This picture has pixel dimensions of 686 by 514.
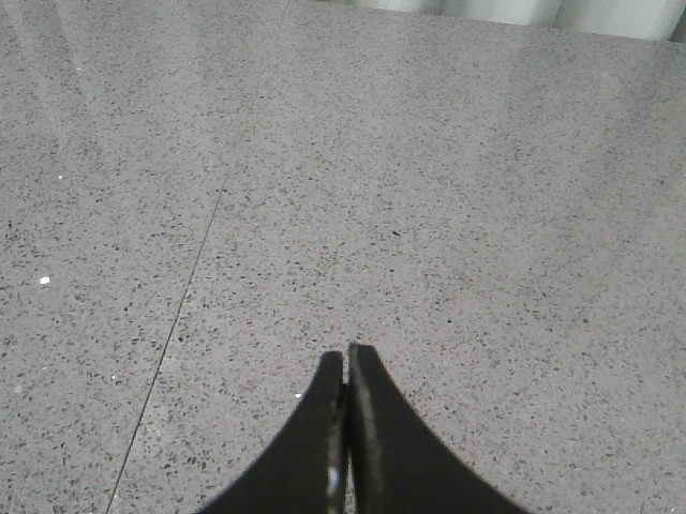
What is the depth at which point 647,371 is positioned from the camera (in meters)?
0.298

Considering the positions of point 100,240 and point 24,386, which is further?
point 100,240

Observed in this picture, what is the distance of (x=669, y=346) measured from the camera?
0.311m

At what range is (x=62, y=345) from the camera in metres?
0.277

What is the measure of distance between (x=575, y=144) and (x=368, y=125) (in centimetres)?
17.5

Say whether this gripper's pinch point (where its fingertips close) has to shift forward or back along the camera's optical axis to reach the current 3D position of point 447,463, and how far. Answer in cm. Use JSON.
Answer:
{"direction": "back", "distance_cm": 4.5}

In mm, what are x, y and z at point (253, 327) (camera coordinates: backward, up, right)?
(-295, -46, -48)

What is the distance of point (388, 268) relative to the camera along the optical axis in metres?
0.333

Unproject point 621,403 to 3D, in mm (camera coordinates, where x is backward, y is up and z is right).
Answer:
(-283, -84, 149)

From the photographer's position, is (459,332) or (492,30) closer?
(459,332)

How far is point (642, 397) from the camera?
286mm

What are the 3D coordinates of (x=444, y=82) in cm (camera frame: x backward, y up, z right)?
(-49.9, 15.2, 9.9)

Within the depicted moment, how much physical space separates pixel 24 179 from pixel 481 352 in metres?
0.317

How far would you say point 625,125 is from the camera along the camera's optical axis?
18.69 inches

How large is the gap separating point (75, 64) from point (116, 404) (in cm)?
33.4

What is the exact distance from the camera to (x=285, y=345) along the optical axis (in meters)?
0.288

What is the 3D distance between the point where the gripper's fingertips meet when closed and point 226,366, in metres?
0.175

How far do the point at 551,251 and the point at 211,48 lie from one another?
1.174 feet

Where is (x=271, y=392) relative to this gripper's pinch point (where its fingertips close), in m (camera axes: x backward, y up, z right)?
(-0.152, -0.043, -0.037)

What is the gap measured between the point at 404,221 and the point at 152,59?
0.942ft

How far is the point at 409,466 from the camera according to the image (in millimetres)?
70

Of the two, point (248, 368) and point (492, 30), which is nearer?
point (248, 368)

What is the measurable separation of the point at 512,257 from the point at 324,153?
6.31 inches

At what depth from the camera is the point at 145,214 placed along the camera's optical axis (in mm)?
347

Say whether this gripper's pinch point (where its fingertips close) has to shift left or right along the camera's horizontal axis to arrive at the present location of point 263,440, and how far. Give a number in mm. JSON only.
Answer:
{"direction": "left", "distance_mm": 39}

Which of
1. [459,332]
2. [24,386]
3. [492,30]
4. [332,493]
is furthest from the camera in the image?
[492,30]

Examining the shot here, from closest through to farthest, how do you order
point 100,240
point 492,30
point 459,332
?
1. point 459,332
2. point 100,240
3. point 492,30
